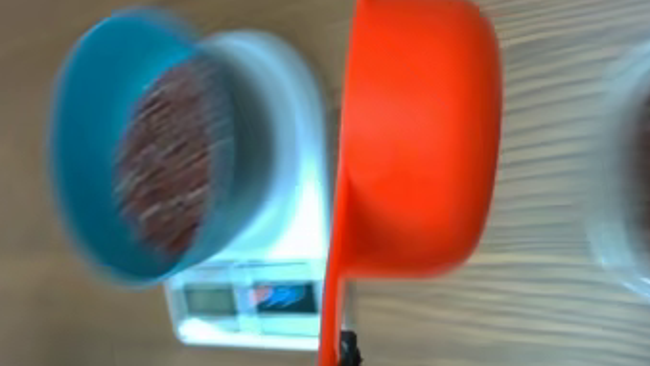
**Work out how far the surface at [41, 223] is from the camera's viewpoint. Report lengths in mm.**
633 millimetres, roughly.

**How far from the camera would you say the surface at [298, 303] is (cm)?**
Its depth is about 42.2 centimetres.

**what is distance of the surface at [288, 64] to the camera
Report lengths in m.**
0.420 metres.

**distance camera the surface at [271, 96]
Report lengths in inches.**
Its depth is about 15.7 inches.

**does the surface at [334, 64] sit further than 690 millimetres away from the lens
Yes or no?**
no

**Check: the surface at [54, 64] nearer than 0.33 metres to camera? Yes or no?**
no

